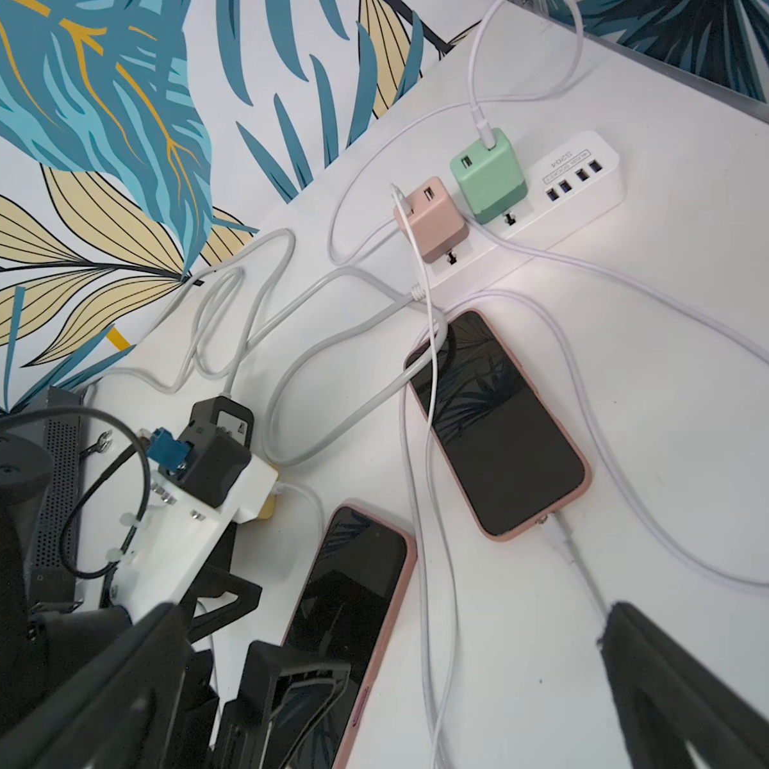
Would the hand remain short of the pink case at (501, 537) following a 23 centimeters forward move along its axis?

nope

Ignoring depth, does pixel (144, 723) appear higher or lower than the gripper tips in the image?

lower

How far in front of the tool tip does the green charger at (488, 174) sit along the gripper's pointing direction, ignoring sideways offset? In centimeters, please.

26.2 centimeters

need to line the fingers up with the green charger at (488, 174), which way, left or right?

right

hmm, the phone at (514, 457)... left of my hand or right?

right

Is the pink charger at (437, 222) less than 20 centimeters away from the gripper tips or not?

nope

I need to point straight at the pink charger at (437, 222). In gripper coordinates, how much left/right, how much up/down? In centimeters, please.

3.1 centimeters right, 4.3 centimeters up

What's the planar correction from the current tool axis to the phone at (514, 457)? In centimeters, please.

7.5 centimeters right, 7.4 centimeters down

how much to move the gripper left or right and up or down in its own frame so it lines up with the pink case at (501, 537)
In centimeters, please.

6.4 centimeters right, 10.6 centimeters down

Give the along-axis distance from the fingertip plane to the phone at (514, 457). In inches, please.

6.3 inches

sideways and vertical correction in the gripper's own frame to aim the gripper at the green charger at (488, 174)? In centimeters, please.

6.4 centimeters right, 7.3 centimeters up

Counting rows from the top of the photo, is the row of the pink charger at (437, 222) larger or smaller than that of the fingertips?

smaller

